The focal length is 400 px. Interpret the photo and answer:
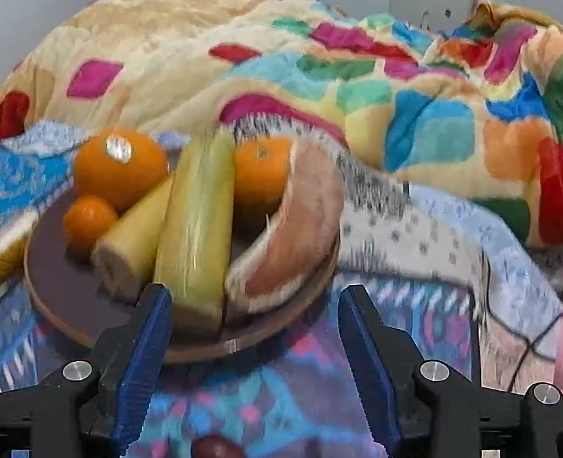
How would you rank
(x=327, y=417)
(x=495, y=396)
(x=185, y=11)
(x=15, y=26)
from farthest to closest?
(x=15, y=26) > (x=185, y=11) > (x=327, y=417) > (x=495, y=396)

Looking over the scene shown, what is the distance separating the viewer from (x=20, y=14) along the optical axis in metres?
1.16

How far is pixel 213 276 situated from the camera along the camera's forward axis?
171 mm

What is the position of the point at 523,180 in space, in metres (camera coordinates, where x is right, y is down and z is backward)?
(0.293, -0.052, -0.410)

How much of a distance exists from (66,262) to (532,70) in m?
0.71

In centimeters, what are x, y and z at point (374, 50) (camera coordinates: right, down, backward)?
(20.9, -38.5, -78.9)

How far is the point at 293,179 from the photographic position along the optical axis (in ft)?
0.67

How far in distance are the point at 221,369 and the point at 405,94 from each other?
1.422 feet

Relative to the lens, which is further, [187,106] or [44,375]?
[187,106]

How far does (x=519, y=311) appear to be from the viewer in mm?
361

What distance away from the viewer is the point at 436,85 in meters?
0.52

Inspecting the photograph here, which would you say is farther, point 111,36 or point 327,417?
point 111,36

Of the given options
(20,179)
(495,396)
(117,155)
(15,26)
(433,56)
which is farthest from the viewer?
(15,26)

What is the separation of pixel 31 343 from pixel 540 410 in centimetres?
22.7

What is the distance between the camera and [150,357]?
9.0 centimetres

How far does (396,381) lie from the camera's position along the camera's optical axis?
76mm

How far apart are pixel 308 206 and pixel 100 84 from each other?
0.48 m

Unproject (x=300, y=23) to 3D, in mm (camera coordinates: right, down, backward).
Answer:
(49, -452, -794)

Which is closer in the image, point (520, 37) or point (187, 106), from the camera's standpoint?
point (187, 106)

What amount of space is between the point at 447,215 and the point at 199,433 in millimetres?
348

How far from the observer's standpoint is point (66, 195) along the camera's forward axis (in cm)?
25.6

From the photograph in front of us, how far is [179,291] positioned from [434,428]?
123 millimetres

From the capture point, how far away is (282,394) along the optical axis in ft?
0.58
